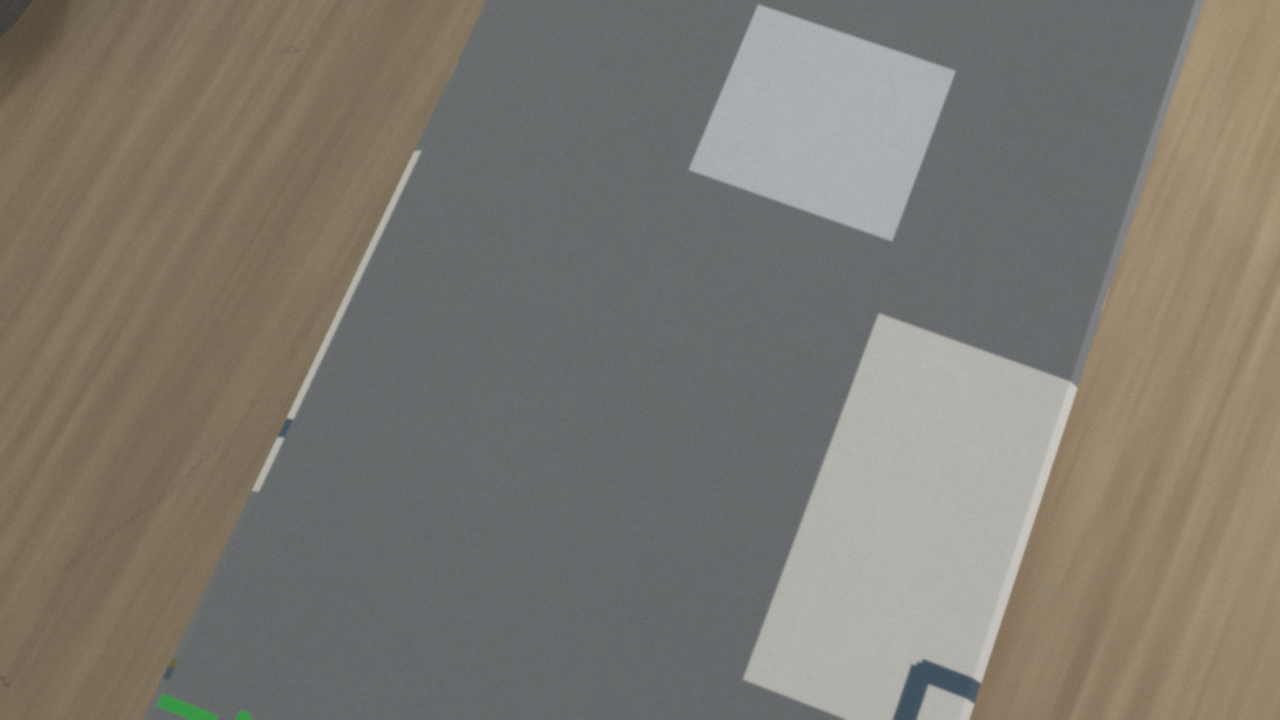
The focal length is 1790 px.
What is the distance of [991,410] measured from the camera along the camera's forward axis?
144 mm

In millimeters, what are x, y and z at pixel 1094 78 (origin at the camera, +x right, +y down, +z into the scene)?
(39, -24, 153)

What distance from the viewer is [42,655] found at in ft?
1.213

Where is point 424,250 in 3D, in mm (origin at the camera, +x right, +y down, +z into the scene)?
(-18, -9, 149)

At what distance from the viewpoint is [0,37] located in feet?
1.372

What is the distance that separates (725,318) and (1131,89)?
0.041 m

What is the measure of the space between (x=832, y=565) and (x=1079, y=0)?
0.182 ft

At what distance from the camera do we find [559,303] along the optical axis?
0.482ft

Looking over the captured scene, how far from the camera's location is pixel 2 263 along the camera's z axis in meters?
0.399

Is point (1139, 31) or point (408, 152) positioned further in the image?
point (408, 152)

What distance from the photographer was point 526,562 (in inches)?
5.50

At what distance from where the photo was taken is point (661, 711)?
136 millimetres

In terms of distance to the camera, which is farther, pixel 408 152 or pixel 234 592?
pixel 408 152

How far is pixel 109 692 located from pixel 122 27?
6.12 inches

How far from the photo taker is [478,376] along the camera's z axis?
5.70 inches

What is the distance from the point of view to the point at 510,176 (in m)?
0.151

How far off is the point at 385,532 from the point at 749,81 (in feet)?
0.162

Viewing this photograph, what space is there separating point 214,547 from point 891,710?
0.265 metres

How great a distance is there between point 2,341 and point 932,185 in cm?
29.3

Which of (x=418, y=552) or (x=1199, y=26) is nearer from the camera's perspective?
(x=418, y=552)

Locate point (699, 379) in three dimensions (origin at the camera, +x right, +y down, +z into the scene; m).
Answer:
(0.005, 0.002, 0.145)
